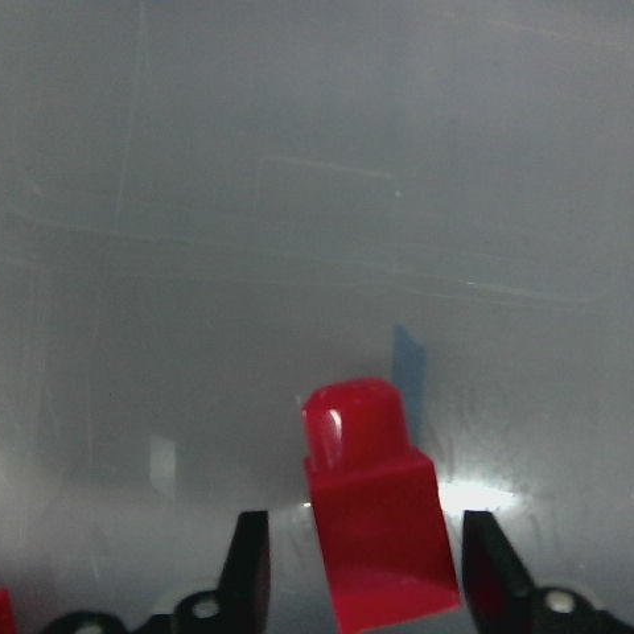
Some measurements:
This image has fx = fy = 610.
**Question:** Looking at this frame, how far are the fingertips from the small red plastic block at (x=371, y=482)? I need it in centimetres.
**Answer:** About 2.1 centimetres from the small red plastic block at (x=371, y=482).

